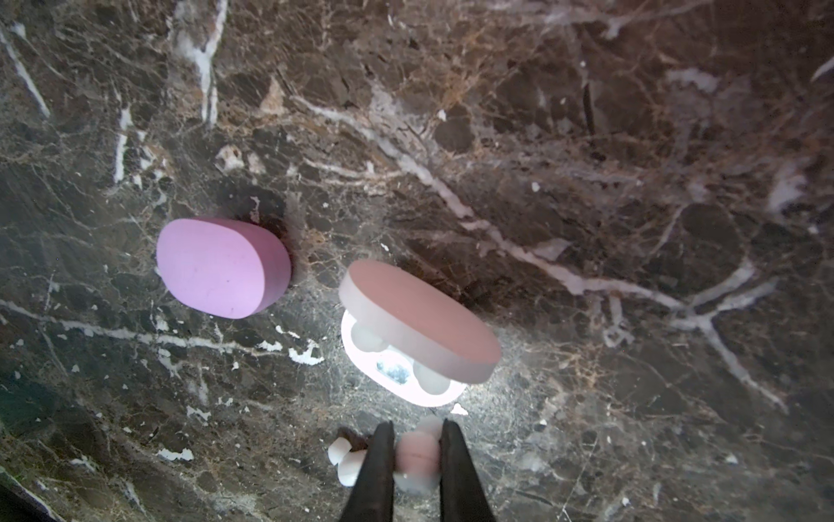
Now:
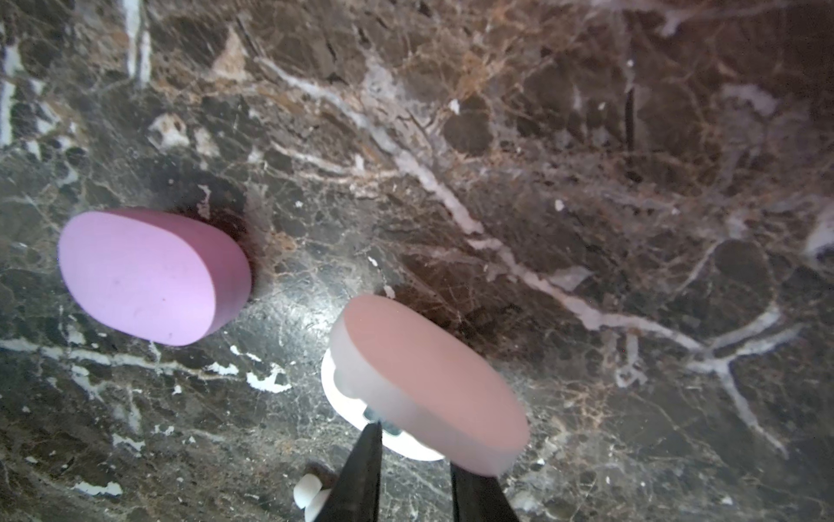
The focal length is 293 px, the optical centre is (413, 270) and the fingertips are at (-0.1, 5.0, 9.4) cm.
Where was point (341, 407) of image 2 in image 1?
[360, 363]
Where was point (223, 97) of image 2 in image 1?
[267, 128]
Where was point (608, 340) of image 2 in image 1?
[593, 303]
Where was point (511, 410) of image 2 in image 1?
[490, 346]
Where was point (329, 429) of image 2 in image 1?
[356, 396]
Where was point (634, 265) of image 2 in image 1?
[608, 233]
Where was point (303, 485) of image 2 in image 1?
[335, 445]
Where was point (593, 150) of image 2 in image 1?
[560, 137]
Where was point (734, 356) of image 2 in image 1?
[715, 312]
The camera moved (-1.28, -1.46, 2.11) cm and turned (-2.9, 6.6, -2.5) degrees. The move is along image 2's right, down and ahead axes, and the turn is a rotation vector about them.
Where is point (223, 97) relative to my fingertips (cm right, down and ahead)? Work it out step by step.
Same point in image 1: (267, 128)
Lens distortion: small
With the camera's turn undone = (267, 128) rotated by (2.9, -6.6, 2.5) degrees = (225, 91)
Disparity in y = 91 - 97 = -6 px, too small to triangulate
Estimated depth ≈ 10.5 cm
Right of the camera ≈ -6.9 cm
Down from the camera ≈ -5.9 cm
Offset = (right, down, depth) - fingertips = (-6.9, -5.9, 10.5) - (-0.1, 5.0, 9.4) = (-6.8, -10.9, 1.1) cm
Between the fingers? no
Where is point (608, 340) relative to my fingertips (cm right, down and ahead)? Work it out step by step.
Same point in image 1: (593, 303)
Lens distortion: small
With the camera's turn undone = (593, 303) rotated by (2.9, -6.6, 2.5) degrees = (548, 293)
Disparity in x = 548 - 608 = -60 px
Pixels from centre = 548 - 413 = 135 px
Depth = (focal length * move right - pixels from centre * move ahead) / disparity = (293 * (-1.28) - 135 * 2.11) / (-60) = (-375.04 - 284.85) / (-60) = -659.89 / (-60) = 11.0 cm
Right of the camera ≈ 7.3 cm
Down from the camera ≈ 2.4 cm
Offset = (right, down, depth) - fingertips = (7.3, 2.4, 11.0) - (-0.1, 5.0, 9.4) = (7.4, -2.6, 1.6) cm
Between the fingers? no
